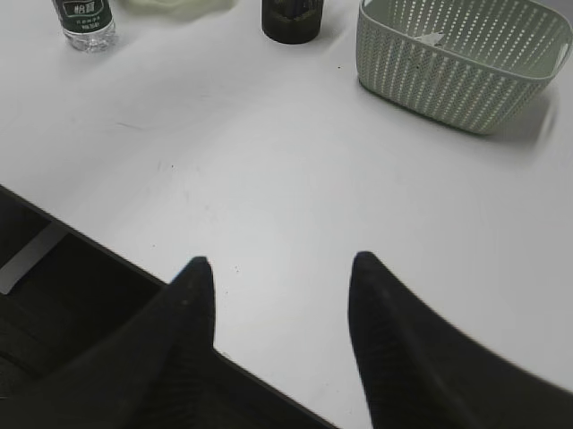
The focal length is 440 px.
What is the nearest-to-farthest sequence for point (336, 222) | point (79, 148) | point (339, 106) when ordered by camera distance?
point (336, 222), point (79, 148), point (339, 106)

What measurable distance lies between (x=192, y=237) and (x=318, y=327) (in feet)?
0.431

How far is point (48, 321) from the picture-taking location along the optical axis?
101.4cm

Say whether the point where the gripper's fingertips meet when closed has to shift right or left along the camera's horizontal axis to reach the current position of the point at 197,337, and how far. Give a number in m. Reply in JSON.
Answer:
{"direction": "left", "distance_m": 0.019}

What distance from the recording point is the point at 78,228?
37.9 cm

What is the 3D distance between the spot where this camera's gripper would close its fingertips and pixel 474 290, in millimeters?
290

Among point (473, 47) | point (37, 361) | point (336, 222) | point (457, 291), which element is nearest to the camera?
point (457, 291)

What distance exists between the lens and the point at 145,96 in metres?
0.479

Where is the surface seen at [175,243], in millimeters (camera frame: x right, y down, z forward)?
(-96, 38, 374)

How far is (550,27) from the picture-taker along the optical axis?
0.468 meters

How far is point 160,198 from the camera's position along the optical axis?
0.401 m

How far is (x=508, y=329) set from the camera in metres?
0.344

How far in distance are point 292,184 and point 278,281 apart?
0.334 feet

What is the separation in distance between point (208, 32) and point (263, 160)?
224 mm

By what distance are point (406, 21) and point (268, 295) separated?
390 millimetres

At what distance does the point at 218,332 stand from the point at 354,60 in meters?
0.368

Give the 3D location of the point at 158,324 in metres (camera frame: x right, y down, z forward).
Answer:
(-0.025, 0.024, 0.083)

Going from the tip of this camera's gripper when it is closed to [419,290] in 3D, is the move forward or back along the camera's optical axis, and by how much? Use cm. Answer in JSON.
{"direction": "forward", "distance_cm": 23.9}

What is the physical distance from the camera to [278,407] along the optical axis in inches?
12.85

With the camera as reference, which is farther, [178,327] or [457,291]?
[457,291]

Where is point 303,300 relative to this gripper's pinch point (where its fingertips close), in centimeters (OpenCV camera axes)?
(1.3, 5.6, 22.8)

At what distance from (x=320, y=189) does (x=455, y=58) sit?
0.173 m

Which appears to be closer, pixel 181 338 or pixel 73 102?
pixel 181 338

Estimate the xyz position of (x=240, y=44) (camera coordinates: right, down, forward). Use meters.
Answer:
(-0.060, -0.191, 0.546)

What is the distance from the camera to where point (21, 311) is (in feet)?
3.354

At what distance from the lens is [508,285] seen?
1.205 ft

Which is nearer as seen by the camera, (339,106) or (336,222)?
(336,222)
